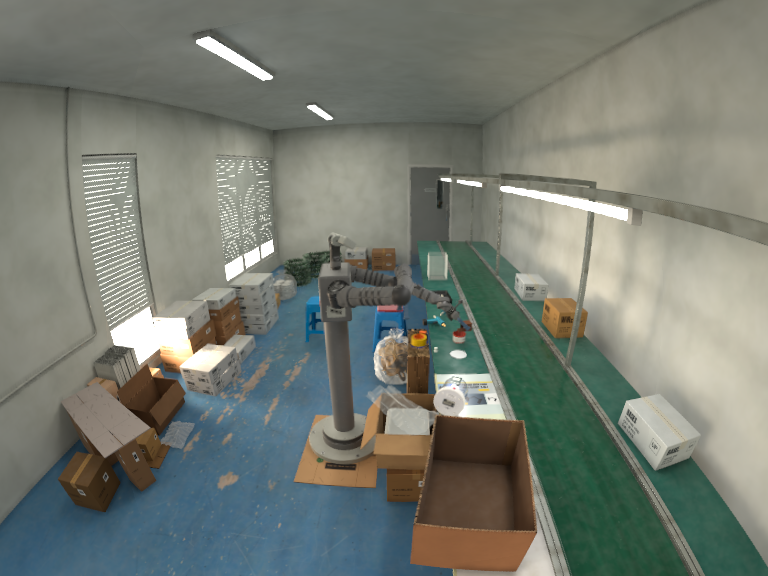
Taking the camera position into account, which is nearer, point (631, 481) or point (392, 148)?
point (631, 481)

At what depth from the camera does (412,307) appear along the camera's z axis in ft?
16.455

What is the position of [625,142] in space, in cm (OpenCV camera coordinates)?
(164.7, -99.2, 188.8)

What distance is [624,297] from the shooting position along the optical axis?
2.050 metres

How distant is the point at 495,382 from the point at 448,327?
783 mm

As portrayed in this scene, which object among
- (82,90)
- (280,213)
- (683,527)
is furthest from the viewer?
(280,213)

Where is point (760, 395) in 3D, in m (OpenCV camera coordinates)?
(1.569, 0.448, 0.824)

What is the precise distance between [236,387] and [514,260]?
3858 millimetres

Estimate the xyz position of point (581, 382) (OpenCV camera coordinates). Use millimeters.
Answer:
(1124, 538, 1757)

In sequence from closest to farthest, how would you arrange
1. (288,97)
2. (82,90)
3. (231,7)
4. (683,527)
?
(683,527)
(231,7)
(82,90)
(288,97)

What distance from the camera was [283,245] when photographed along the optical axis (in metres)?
7.355

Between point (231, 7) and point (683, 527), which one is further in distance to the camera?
point (231, 7)

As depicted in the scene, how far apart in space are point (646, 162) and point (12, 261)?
4318 millimetres

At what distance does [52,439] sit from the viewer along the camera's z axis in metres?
1.751

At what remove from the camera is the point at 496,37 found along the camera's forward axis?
6.599 feet

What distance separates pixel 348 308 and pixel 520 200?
336.9 centimetres

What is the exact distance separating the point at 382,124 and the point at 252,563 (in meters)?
6.916

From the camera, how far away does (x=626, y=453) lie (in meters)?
1.186

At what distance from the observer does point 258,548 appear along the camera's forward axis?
59.64 inches

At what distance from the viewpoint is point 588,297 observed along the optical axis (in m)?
2.593

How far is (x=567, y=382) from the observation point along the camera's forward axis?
1.793m

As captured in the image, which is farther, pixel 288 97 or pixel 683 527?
pixel 288 97

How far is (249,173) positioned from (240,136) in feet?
2.427
